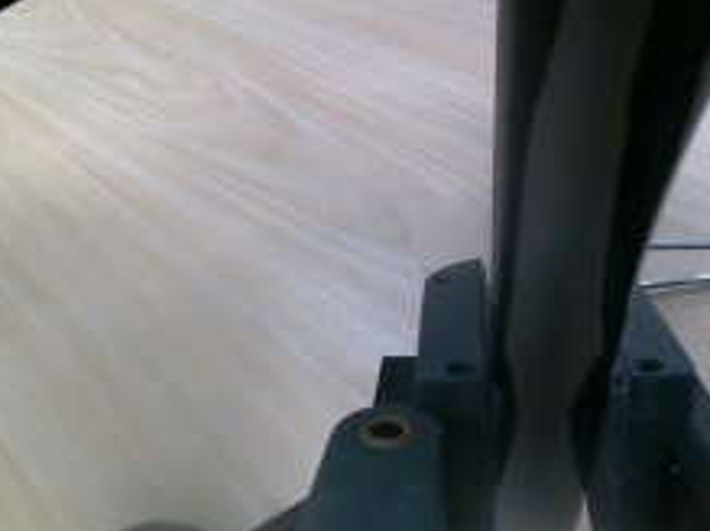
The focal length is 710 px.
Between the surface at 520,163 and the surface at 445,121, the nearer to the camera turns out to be the surface at 520,163.
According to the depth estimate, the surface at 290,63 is 13 inches from the camera.
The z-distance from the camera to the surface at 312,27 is 14 inches.
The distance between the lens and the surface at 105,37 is 16 inches.
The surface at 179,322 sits 10 inches from the camera.
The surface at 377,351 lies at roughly 8 inches from the camera.
